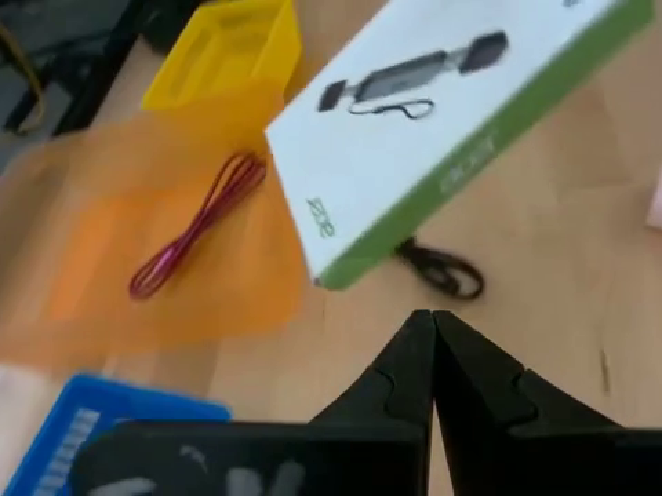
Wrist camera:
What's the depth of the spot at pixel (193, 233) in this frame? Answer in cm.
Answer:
about 36.3 centimetres
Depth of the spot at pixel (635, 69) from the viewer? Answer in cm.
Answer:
about 31.8 centimetres
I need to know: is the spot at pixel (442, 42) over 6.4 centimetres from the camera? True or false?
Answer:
true
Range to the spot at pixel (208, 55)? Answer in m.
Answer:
about 0.484 metres
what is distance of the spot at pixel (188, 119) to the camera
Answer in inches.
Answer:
about 15.2 inches
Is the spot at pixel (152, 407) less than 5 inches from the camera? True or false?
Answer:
false
